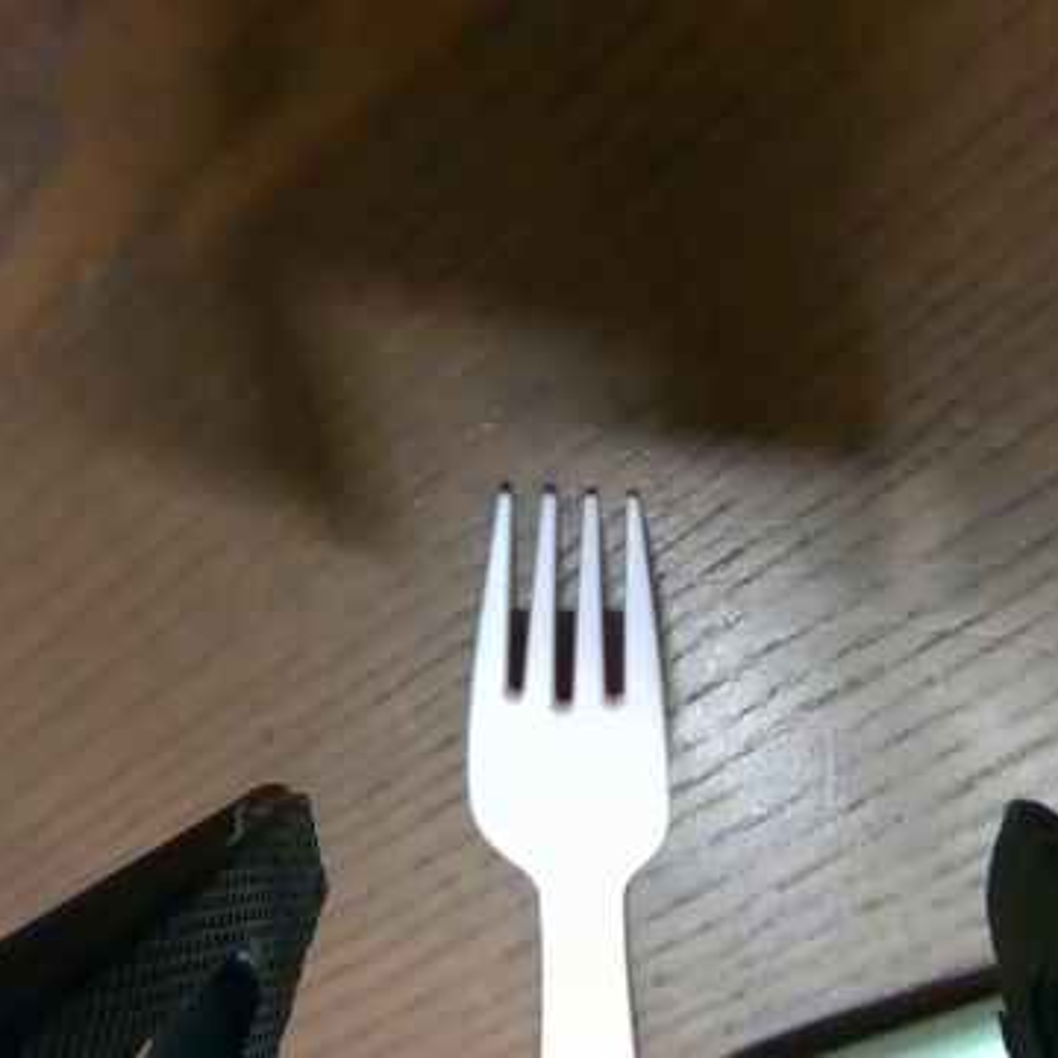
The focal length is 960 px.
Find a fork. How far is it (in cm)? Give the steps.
Location: (568, 759)
Edge pixels: (468, 772), (665, 772)
Span in pixels = 665 − 468 = 197 px
Real span ≈ 2.5 cm
Distance from the camera = focal length × real span / span in pixels = 960 × 2.5 / 197 = 12.2 cm
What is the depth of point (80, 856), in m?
0.144
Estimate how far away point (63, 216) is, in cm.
10.8
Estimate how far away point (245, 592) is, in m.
0.125
